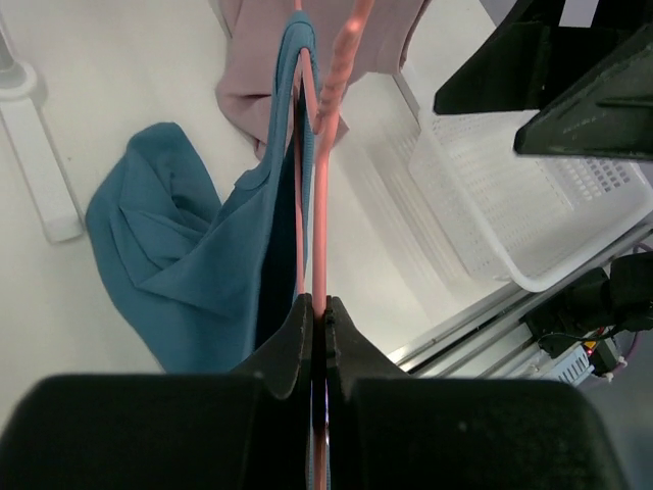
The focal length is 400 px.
Is the point at (340, 129) nearer to the camera than the white perforated plastic basket @ (531, 214), or the other way round?
point at (340, 129)
